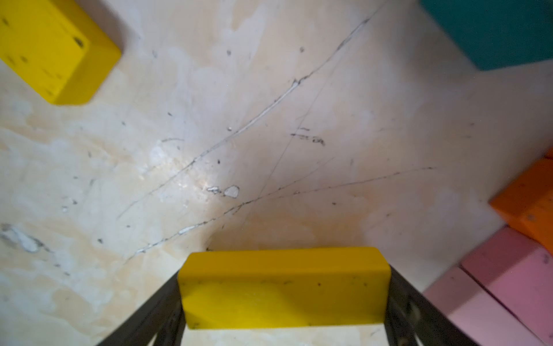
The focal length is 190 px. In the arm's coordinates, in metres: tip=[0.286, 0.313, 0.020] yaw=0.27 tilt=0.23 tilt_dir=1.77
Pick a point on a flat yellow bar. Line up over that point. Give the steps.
Flat yellow bar: pixel (284, 299)
Going straight down, the gripper lands at: (279, 281)
Error right in the picture ≈ 0.002 m
Error up in the picture ≈ 0.001 m
Picture right, in the arm's axes = (cos(yaw), sin(yaw)) = (cos(0.27), sin(0.27)) = (0.964, 0.267)
Picture up, in the arm's axes = (-sin(yaw), cos(yaw)) = (-0.267, 0.964)
Move = error right × picture right + error up × picture up = 0.002 × (0.964, 0.267) + 0.001 × (-0.267, 0.964) = (0.002, 0.001) m
Target = tip + move = (0.286, 0.313) + (0.002, 0.001) = (0.288, 0.314) m
Length of the move = √(0.002² + 0.001²) = 0.002 m
Already lined up (within 0.02 m)? 0.002 < 0.02, so yes
